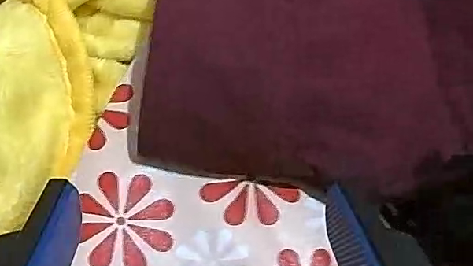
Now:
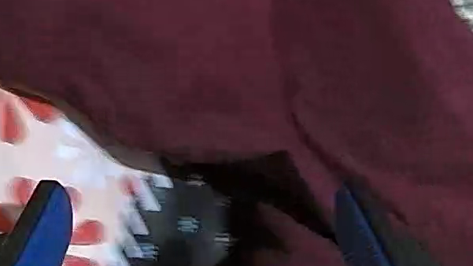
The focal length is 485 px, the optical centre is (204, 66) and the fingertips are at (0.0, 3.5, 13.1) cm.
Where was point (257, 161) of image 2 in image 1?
[459, 195]
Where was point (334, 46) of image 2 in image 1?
out of view
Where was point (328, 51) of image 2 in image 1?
out of view
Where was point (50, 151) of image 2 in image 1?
[302, 224]
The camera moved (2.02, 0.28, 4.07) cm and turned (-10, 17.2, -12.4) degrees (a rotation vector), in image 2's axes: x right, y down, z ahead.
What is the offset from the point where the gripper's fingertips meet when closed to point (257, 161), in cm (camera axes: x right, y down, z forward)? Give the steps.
Match in image 1: (459, 195)
Lens distortion: too large to triangulate
Estimated depth ≈ 16.8 cm
Right of the camera = (x − centre x) × depth / focal length = (257 − 204) × 16.8 / 485 = 1.8 cm
Down from the camera = (y − centre y) × depth / focal length = (161 − 66) × 16.8 / 485 = 3.3 cm
From the fingertips = (right, down, depth) − fingertips = (1.8, 3.3, 16.8) − (0.0, 3.5, 13.1) = (1.8, -0.2, 3.7) cm
Between the fingers? no
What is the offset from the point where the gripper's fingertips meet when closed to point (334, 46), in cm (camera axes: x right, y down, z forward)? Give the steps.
Match in image 1: out of view, so can't triangulate
Estimated depth ≈ 20.3 cm
Right of the camera ≈ 5.6 cm
Down from the camera ≈ -0.9 cm
From the fingertips = (right, down, depth) − fingertips = (5.6, -0.9, 20.3) − (0.0, 3.5, 13.1) = (5.6, -4.4, 7.2) cm
Between the fingers? no
